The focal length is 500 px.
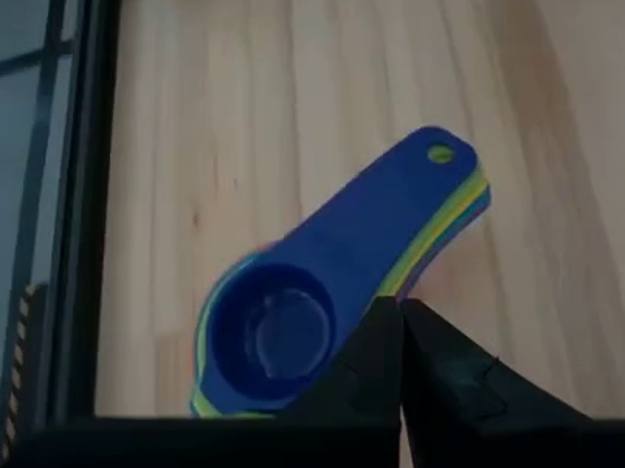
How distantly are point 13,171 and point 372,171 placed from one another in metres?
1.787

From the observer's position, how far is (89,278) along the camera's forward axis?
1.000 feet

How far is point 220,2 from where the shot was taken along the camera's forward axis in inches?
13.55

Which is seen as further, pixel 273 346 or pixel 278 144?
pixel 278 144

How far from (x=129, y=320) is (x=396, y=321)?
241 mm

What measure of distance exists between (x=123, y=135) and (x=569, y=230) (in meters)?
0.276

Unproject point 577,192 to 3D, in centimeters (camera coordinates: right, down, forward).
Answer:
(12.4, -1.9, 22.3)

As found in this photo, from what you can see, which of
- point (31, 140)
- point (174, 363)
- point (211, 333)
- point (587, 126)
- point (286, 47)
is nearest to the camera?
point (211, 333)

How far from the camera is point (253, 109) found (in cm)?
30.7

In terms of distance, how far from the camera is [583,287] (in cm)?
21.1

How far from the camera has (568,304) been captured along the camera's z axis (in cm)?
21.1

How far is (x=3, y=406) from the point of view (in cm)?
141.3

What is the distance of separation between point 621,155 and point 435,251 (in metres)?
0.112

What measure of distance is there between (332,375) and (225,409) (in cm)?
12.3

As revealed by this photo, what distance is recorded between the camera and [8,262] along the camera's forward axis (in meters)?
1.567

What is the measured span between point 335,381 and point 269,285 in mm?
130

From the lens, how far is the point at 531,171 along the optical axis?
0.234 metres

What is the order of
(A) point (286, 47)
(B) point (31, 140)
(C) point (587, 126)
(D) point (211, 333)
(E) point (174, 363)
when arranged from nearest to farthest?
(D) point (211, 333)
(C) point (587, 126)
(E) point (174, 363)
(A) point (286, 47)
(B) point (31, 140)

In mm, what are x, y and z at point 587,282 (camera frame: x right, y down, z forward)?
(121, 22, 211)

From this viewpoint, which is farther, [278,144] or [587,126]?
[278,144]

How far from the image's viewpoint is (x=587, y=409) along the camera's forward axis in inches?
7.75

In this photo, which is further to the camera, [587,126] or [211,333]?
[587,126]

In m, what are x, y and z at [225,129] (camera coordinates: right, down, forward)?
(-0.052, -0.063, 0.311)
